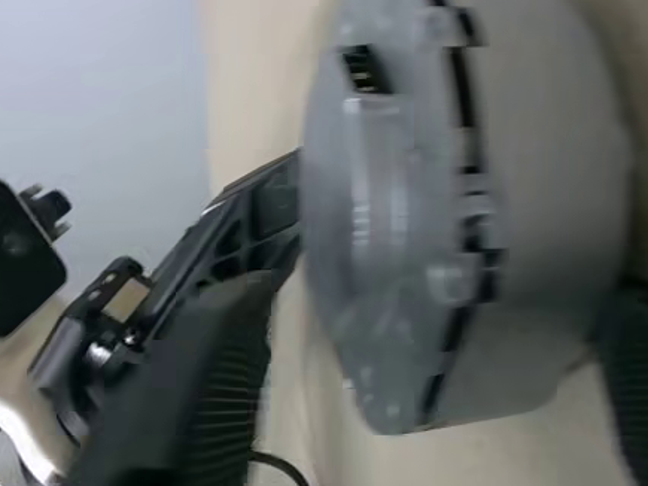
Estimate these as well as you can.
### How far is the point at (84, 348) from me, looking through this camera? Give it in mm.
Its depth is about 174 mm.

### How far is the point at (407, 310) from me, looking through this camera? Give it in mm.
Its depth is about 89 mm.

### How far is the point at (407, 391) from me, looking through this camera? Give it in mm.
Its depth is about 92 mm.

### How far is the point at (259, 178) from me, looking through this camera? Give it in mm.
Its depth is about 150 mm.

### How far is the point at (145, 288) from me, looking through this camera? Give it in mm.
Its depth is about 183 mm.

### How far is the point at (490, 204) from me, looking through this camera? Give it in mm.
Its depth is about 70 mm.

